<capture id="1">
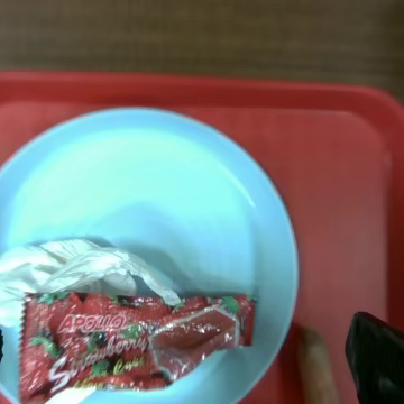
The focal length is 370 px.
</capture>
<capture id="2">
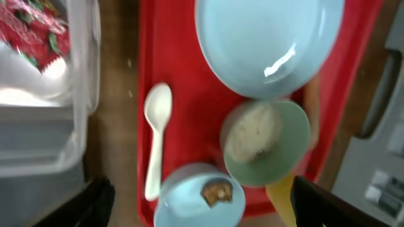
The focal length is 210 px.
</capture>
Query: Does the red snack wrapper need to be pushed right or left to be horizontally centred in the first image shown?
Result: right
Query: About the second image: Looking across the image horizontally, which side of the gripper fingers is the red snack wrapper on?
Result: left
